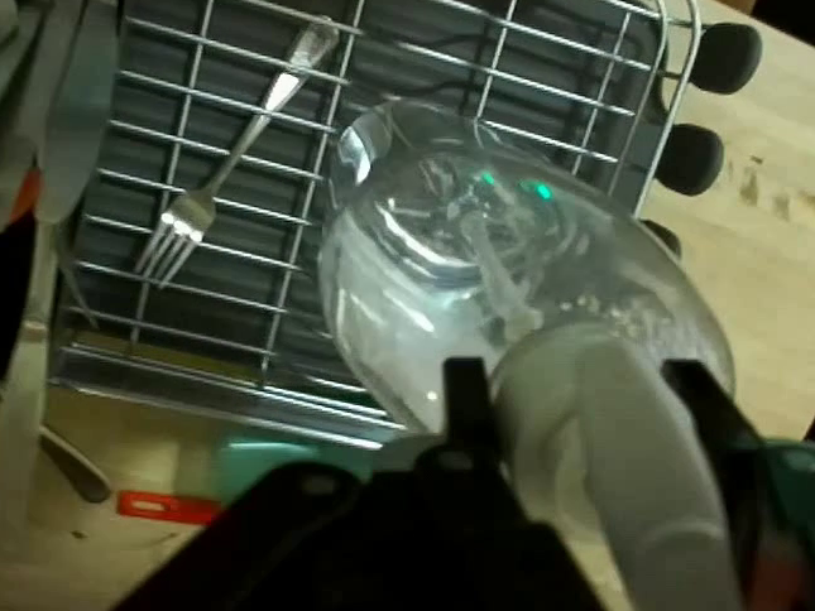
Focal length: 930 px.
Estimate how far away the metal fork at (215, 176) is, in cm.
56.8
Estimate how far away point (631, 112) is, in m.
0.587
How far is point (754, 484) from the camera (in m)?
0.124
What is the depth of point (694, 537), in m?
0.119
